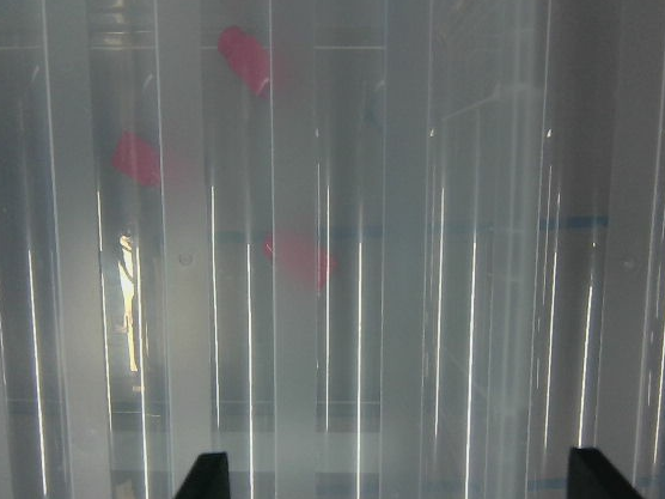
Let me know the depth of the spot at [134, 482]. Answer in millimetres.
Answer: The spot at [134, 482] sits about 356 mm away.
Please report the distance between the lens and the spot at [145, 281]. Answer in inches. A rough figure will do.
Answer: Around 13 in.
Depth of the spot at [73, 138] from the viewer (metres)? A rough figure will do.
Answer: 0.33 m from the camera.
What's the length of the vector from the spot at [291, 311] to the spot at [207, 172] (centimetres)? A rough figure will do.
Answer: Close to 10 cm.
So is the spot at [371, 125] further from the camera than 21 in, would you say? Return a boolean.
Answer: false
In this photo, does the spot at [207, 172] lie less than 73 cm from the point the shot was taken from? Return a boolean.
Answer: true
